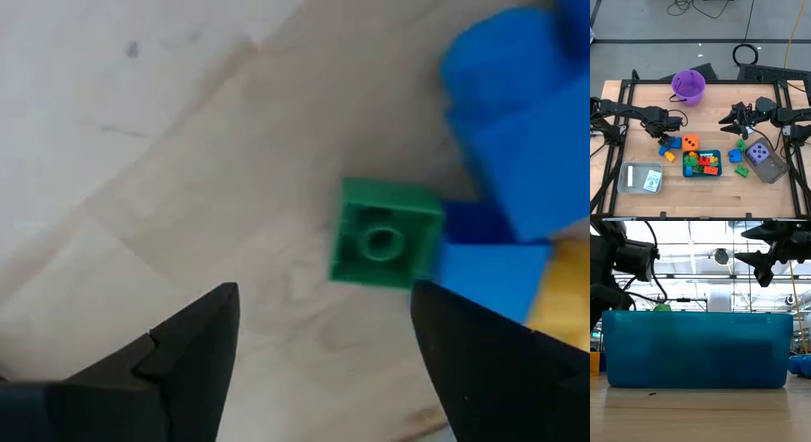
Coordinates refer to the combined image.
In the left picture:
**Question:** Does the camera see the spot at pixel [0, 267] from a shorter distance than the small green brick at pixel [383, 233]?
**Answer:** No

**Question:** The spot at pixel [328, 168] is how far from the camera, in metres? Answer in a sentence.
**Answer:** Along the camera's viewing axis, the spot at pixel [328, 168] is 0.14 metres out.

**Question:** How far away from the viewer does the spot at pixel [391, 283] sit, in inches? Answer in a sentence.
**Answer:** Along the camera's viewing axis, the spot at pixel [391, 283] is 5 inches out.

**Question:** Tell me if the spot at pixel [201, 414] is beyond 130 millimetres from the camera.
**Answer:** No

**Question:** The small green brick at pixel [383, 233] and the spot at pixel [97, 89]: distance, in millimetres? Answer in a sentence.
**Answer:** Between the small green brick at pixel [383, 233] and the spot at pixel [97, 89], the distance is 104 millimetres.

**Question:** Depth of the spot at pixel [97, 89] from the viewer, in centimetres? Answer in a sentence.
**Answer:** From where the picture was taken, the spot at pixel [97, 89] is about 13 centimetres away.

